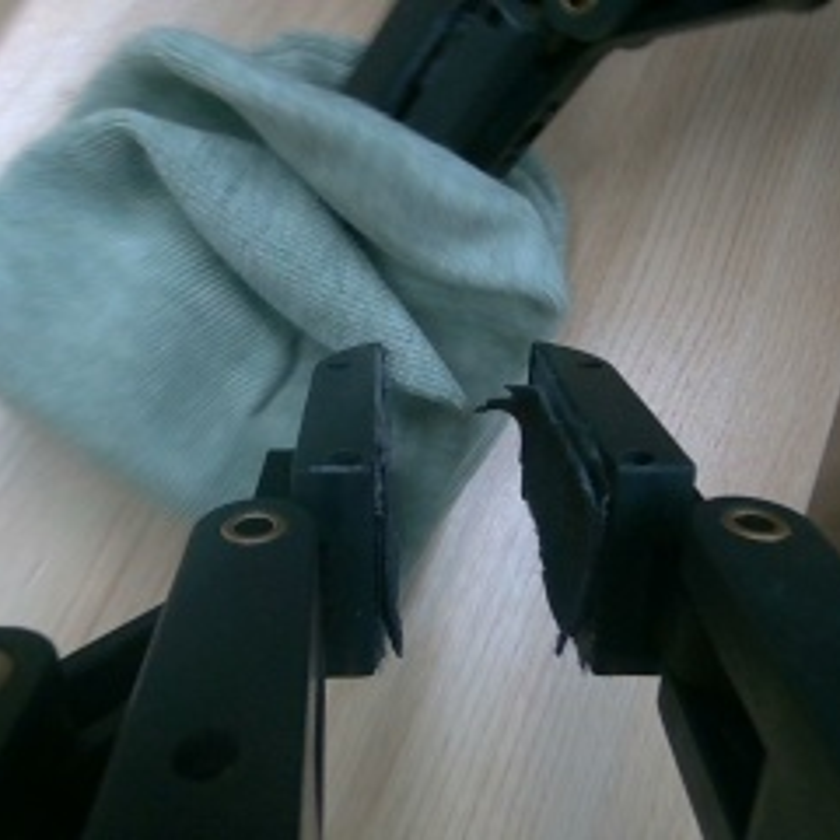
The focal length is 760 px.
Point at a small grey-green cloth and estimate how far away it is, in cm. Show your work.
Position in the image: (229, 232)
Edges: (130, 474), (366, 110)
Span in the image = sqrt((366 - 130)**2 + (474 - 110)**2) = 434 px
Real span ~ 5.6 cm
Distance from the camera = focal length * real span / span in the image = 760 * 5.6 / 434 = 9.8 cm
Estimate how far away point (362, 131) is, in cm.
9.6
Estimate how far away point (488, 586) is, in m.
0.135
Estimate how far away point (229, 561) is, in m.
0.068
